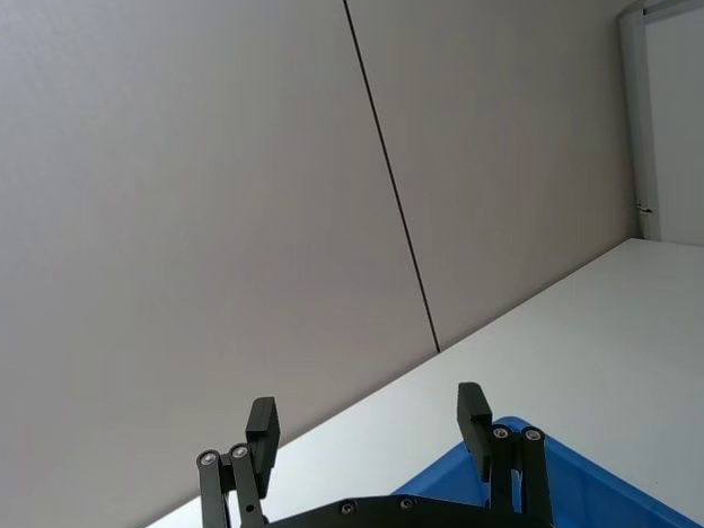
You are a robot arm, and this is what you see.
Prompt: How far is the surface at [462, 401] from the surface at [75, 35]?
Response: 422mm

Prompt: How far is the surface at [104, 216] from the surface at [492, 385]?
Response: 441mm

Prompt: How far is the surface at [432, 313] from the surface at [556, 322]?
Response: 165mm

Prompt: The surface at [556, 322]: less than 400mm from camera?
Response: no

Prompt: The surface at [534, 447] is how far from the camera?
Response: 149mm

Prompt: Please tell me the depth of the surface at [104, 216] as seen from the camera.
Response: 401mm

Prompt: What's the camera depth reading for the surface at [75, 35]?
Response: 370mm

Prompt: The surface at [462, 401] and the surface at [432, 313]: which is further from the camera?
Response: the surface at [432, 313]

